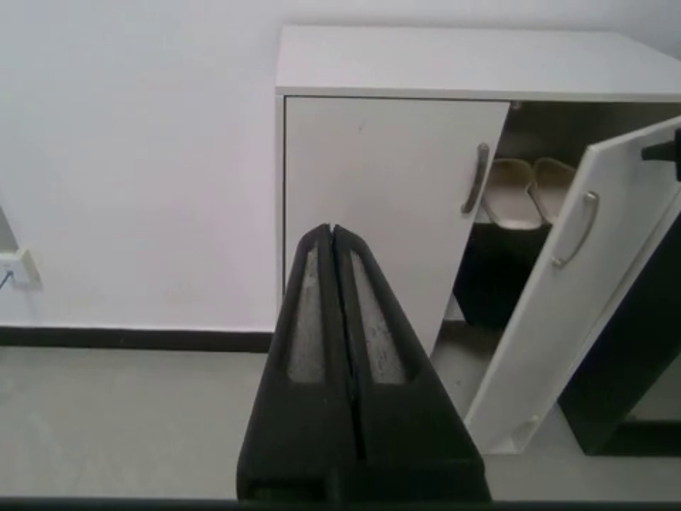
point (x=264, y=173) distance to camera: 82.6 cm
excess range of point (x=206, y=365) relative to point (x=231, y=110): 33.3 cm
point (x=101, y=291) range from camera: 99.2 cm
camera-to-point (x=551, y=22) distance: 73.4 cm
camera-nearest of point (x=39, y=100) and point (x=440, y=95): point (x=440, y=95)
